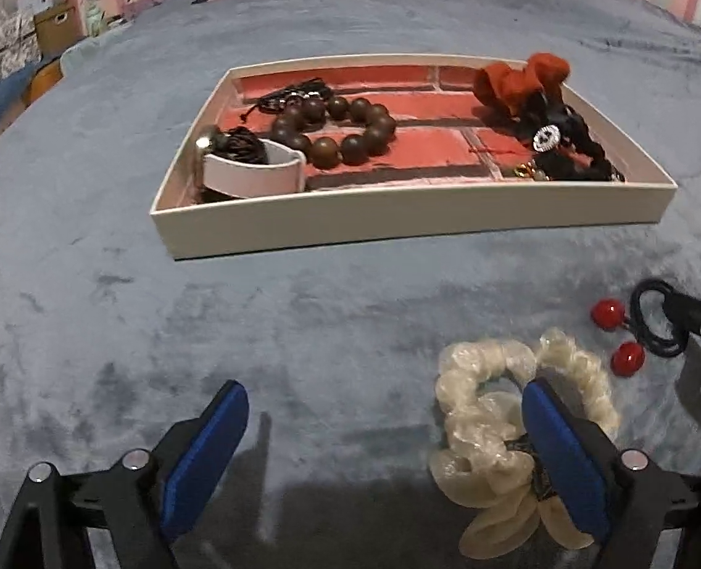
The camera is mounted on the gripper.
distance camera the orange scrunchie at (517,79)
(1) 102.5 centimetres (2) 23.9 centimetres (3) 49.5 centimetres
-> 2
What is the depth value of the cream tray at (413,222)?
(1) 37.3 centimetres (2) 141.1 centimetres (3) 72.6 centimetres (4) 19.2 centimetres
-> 4
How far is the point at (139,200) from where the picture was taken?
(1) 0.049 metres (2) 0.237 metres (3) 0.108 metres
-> 2
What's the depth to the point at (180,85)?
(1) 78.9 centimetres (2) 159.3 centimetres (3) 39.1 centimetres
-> 3
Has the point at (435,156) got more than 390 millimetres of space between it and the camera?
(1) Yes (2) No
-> 2
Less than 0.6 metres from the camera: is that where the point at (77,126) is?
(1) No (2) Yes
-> 2
